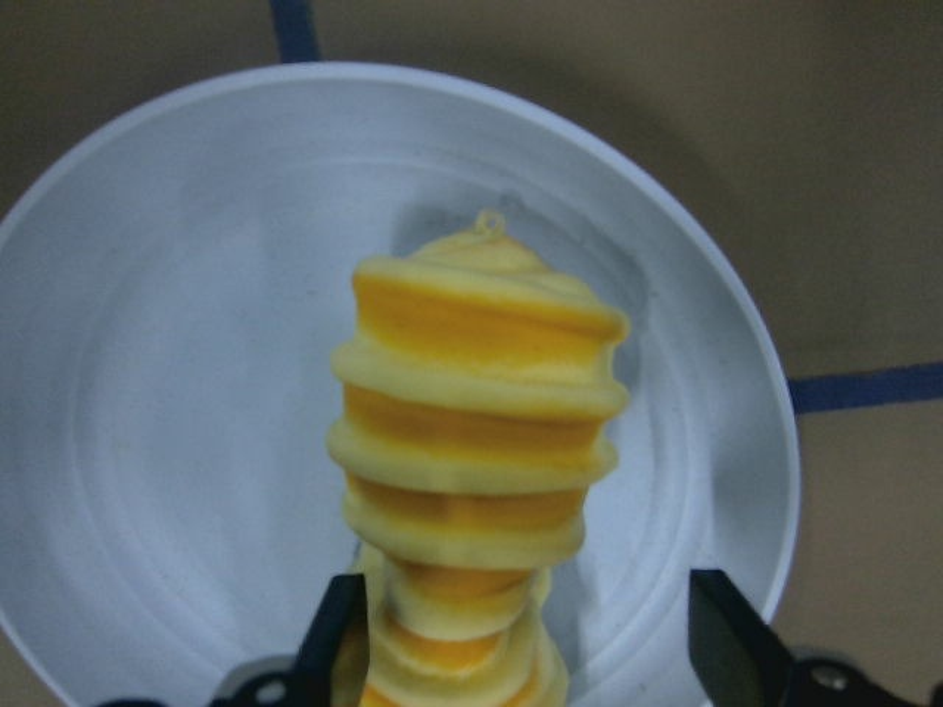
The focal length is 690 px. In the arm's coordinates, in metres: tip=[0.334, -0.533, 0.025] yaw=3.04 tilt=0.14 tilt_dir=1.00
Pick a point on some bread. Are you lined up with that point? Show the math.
Bread: pixel (472, 427)
Going straight down, the gripper lands at: (524, 600)
Error right in the image: about -0.009 m
Error up in the image: about 0.050 m
Image right, in the arm's axes = (cos(yaw), sin(yaw)) = (cos(3.04), sin(3.04)) = (-0.995, 0.101)
Image up, in the arm's axes = (-sin(yaw), cos(yaw)) = (-0.101, -0.995)
Move = error right * image right + error up * image up = -0.009 * (-0.995, 0.101) + 0.050 * (-0.101, -0.995) = (0.004, -0.051) m
Goal = tip + move = (0.334, -0.533) + (0.004, -0.051) = (0.338, -0.584) m
Length of the move = sqrt(0.004^2 + (-0.051)^2) = 0.051 m
Lined up (within 0.02 m)? 0.051 >= 0.02, so no
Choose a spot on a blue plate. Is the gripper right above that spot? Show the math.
Blue plate: pixel (177, 367)
Going straight down, the gripper lands at: (524, 600)
Error right in the image: about -0.091 m
Error up in the image: about 0.050 m
Image right, in the arm's axes = (cos(yaw), sin(yaw)) = (cos(3.04), sin(3.04)) = (-0.995, 0.101)
Image up, in the arm's axes = (-sin(yaw), cos(yaw)) = (-0.101, -0.995)
Move = error right * image right + error up * image up = -0.091 * (-0.995, 0.101) + 0.050 * (-0.101, -0.995) = (0.085, -0.059) m
Goal = tip + move = (0.334, -0.533) + (0.085, -0.059) = (0.419, -0.592) m
Length of the move = sqrt(0.085^2 + (-0.059)^2) = 0.103 m
Lined up (within 0.02 m)? 0.103 >= 0.02, so no
